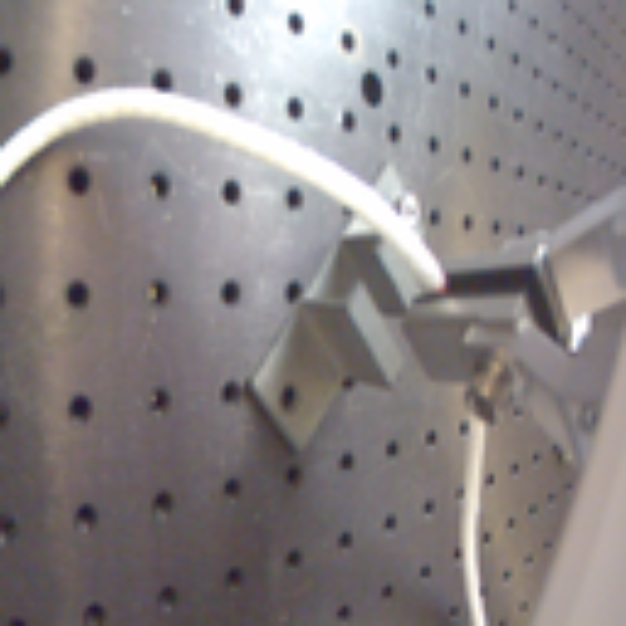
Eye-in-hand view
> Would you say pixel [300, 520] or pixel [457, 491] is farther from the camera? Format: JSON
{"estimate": "pixel [457, 491]"}
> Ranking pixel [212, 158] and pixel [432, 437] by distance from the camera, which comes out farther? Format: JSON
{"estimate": "pixel [432, 437]"}
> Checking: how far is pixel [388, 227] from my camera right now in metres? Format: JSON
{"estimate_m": 0.132}
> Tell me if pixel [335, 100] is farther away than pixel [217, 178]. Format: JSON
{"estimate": true}
